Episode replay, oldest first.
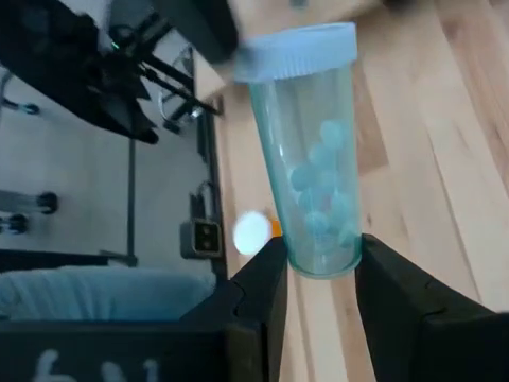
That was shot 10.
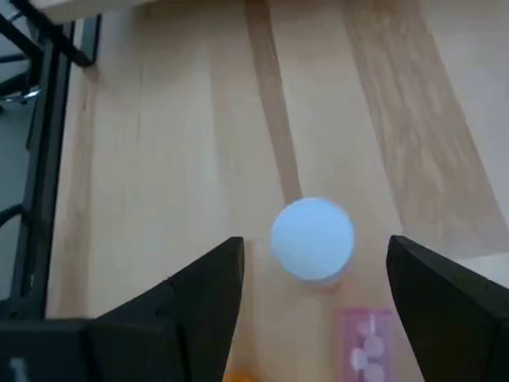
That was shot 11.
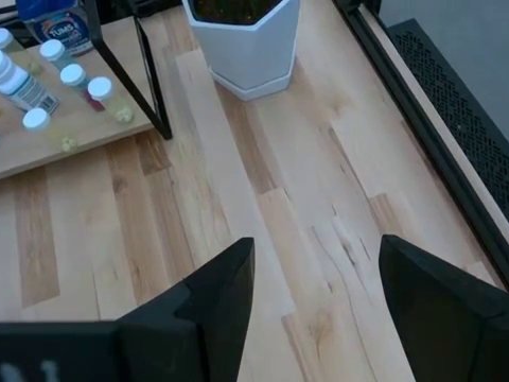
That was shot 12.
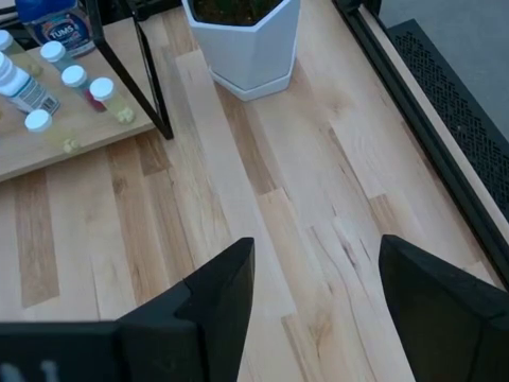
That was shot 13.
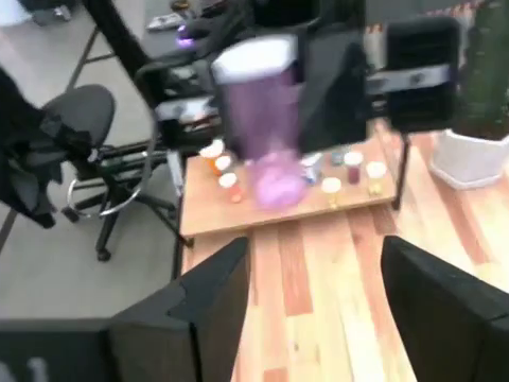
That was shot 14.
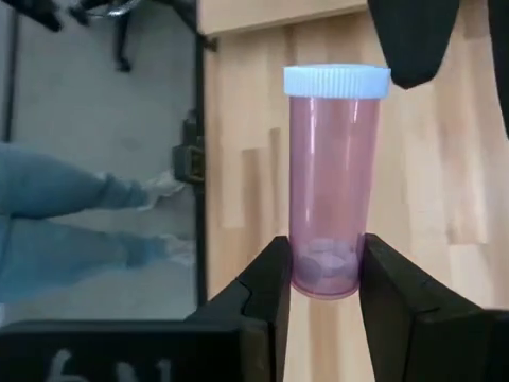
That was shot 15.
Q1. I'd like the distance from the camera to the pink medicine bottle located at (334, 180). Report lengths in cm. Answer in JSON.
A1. {"answer_cm": 9}

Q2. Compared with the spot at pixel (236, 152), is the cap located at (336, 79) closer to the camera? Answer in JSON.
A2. {"answer": true}

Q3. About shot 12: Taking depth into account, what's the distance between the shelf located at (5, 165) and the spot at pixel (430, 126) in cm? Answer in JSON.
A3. {"answer_cm": 54}

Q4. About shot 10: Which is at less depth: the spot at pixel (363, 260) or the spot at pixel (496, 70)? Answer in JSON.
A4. {"answer": "spot at pixel (363, 260)"}

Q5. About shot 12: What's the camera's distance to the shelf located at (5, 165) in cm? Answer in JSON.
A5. {"answer_cm": 46}

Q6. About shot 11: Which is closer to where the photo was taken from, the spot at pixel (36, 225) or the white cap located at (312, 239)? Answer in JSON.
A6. {"answer": "white cap located at (312, 239)"}

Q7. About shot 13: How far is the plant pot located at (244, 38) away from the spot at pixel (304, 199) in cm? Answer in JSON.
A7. {"answer_cm": 20}

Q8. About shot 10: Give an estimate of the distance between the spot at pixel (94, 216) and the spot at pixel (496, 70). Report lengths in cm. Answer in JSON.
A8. {"answer_cm": 248}

